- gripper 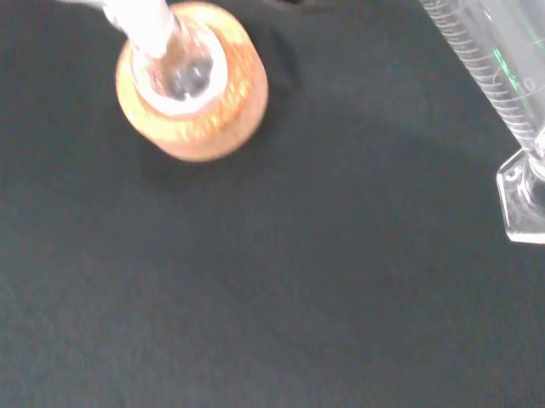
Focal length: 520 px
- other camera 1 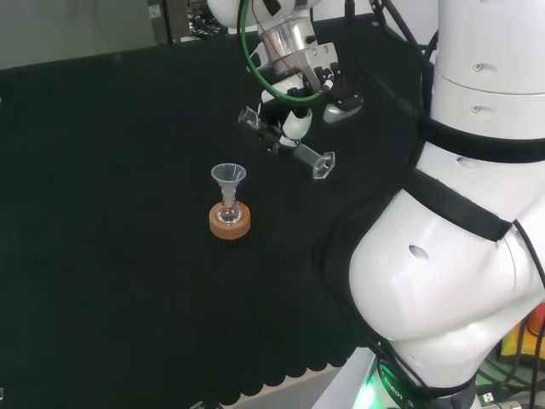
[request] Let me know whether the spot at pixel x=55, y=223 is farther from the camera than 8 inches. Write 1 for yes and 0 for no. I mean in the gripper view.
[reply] 1
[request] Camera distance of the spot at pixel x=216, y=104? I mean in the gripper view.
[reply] 11.0 inches.
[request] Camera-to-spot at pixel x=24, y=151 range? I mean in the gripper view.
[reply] 13.1 inches.
